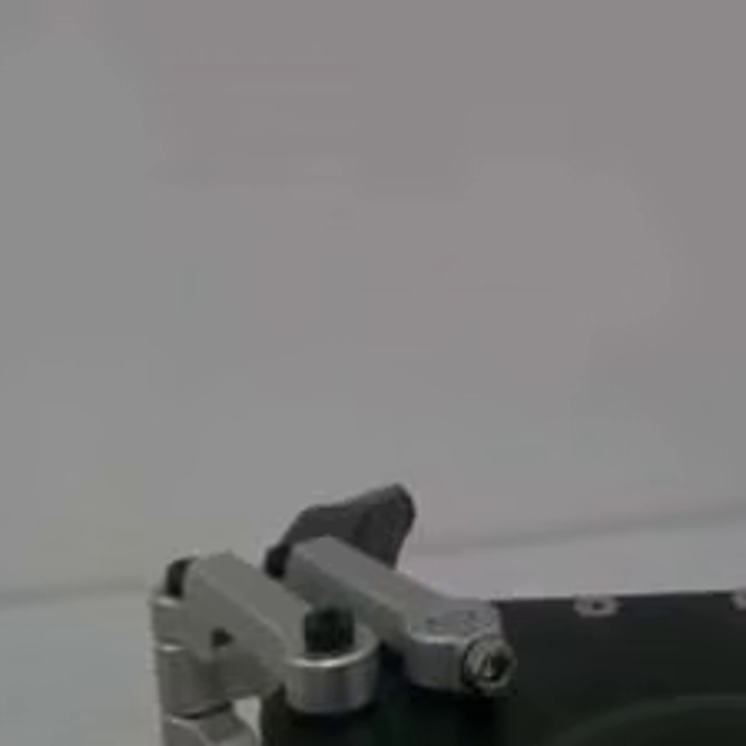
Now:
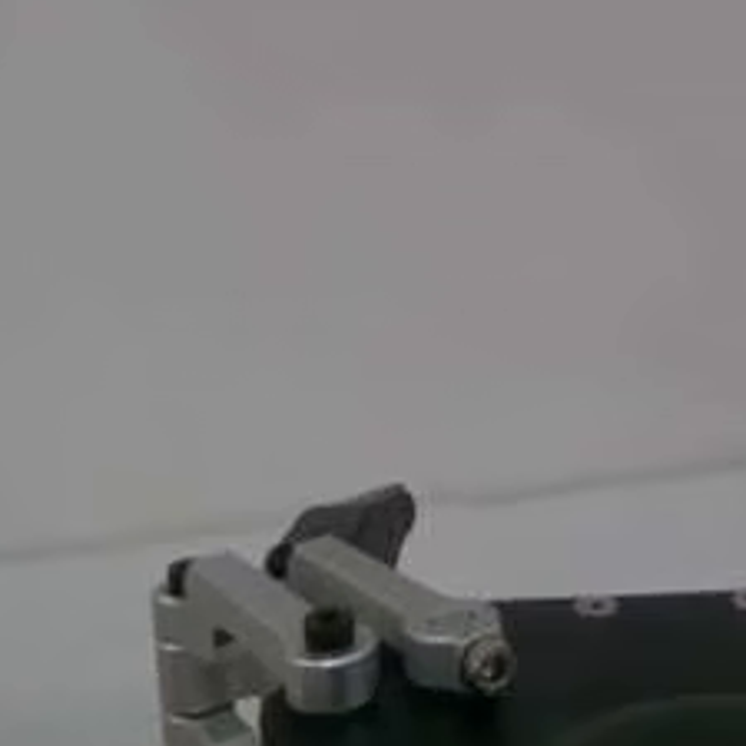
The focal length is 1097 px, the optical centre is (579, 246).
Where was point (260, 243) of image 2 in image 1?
[229, 290]
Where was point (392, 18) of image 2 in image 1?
[366, 65]
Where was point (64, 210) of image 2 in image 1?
[30, 254]
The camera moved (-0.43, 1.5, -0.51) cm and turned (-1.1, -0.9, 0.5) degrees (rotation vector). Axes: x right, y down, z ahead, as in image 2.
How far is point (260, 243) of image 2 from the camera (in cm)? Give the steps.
Match in image 1: (229, 290)
Lens distortion: small
With the camera's turn undone = (229, 290) rotated by (1.1, 0.9, -0.5) degrees = (248, 272)
Parallax in y = 272 − 243 = 29 px
Pixels from centre = 272 − 246 = 26 px
Depth = (focal length × move down − pixels from centre × move ahead) / parallax = (1097 × 1.5 − 26 × (-0.51)) / 29 = (1645.5 − (-13.26)) / 29 = 1658.76 / 29 = 57.2 cm
